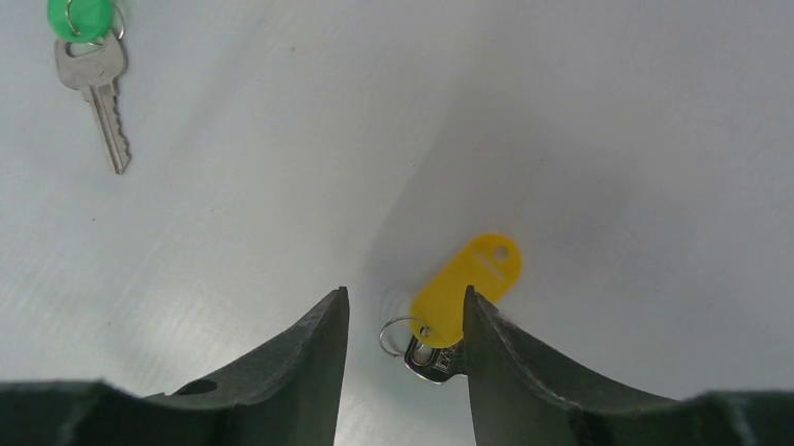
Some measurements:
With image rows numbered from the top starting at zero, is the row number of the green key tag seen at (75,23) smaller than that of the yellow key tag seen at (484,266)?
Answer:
yes
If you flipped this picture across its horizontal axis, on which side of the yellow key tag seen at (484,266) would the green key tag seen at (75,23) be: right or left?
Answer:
left
